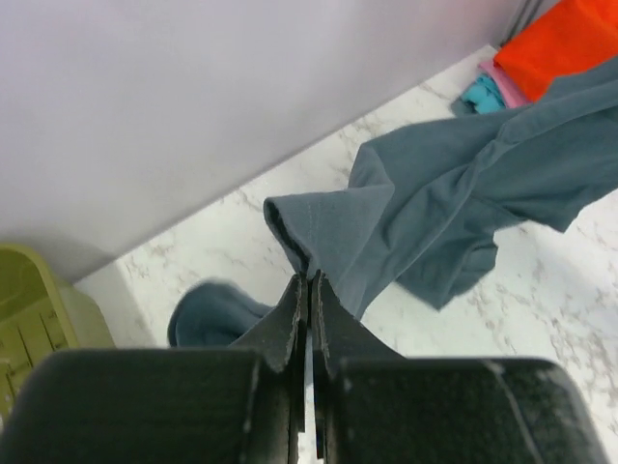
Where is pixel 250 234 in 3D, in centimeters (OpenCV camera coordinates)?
(-10.5, 0.1, 62.5)

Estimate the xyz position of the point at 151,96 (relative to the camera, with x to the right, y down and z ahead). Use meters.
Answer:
(-0.187, -0.157, 0.430)

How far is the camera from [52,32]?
326 mm

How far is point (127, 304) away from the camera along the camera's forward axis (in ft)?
1.893

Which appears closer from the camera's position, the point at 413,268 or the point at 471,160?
the point at 471,160

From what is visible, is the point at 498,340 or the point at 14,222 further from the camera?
the point at 498,340

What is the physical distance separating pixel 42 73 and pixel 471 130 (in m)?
0.414

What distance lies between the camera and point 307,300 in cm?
11.4

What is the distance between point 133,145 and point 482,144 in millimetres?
404

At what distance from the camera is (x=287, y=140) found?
65.1 centimetres

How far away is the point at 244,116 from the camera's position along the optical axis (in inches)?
21.45

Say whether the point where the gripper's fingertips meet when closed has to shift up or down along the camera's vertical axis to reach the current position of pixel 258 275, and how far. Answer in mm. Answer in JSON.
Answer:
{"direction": "down", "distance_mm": 46}

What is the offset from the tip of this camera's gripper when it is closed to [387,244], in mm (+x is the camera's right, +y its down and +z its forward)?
(72, -9, 216)

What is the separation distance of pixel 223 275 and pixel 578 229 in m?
0.584

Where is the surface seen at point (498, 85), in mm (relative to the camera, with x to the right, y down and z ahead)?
(328, -264, 668)

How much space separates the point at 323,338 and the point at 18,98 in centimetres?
41.5

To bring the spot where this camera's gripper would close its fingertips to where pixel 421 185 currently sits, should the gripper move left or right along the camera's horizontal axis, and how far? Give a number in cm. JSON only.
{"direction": "right", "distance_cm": 11.1}

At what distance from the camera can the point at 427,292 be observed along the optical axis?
56.4cm

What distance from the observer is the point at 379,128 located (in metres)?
0.713

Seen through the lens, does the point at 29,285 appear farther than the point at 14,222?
Yes

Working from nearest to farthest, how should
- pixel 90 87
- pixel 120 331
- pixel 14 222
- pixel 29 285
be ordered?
pixel 90 87 → pixel 14 222 → pixel 29 285 → pixel 120 331

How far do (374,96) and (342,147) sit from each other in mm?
113

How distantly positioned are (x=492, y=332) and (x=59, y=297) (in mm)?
566

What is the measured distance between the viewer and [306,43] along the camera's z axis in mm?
508

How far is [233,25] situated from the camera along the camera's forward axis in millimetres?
423

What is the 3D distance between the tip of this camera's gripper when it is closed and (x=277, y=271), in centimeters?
45.3

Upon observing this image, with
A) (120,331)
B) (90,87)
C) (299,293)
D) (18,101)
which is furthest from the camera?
(120,331)
